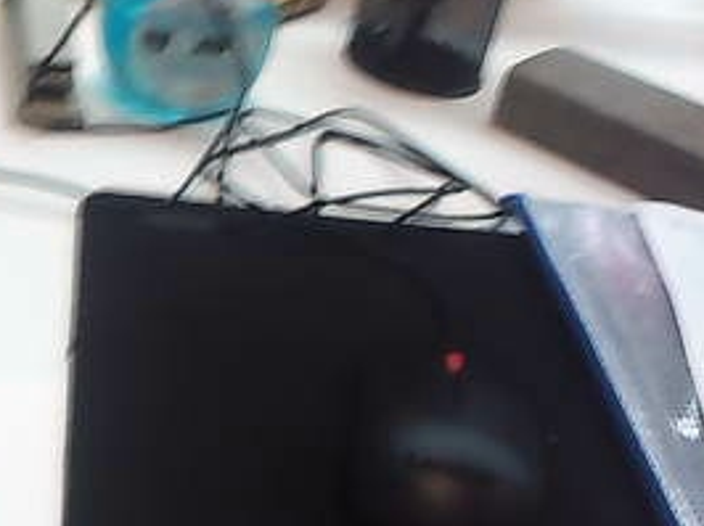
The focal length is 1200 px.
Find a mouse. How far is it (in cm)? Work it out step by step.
Pixel: (451, 453)
Edge pixels: (350, 455), (543, 455)
Size in the image = 543 − 350 = 193 px
Actual size ≈ 6.1 cm
Depth = focal length × actual size / size in the image = 1200 × 6.1 / 193 = 37.9 cm
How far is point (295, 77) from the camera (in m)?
0.68
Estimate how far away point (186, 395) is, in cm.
42.1
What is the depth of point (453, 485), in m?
0.36
